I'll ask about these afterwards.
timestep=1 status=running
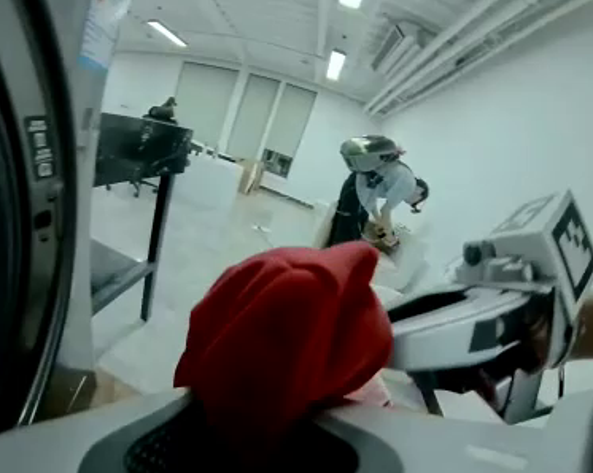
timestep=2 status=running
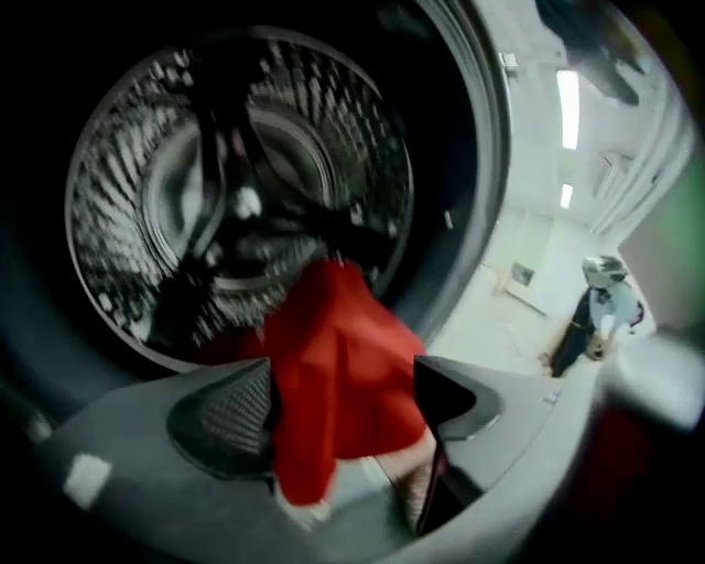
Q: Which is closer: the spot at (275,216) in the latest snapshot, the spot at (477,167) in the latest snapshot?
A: spot at (477,167) in the latest snapshot
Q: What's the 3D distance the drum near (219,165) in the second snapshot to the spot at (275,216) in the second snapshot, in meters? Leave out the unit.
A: 0.20
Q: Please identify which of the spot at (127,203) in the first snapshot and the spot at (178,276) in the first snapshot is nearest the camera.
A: spot at (178,276) in the first snapshot
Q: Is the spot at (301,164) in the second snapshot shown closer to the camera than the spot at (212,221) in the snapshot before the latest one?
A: yep
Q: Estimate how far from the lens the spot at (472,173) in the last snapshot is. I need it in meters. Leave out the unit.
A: 0.12
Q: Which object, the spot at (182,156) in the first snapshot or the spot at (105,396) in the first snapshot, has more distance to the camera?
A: spot at (182,156) in the first snapshot
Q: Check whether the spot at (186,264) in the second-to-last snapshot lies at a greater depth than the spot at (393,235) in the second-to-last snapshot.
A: nope
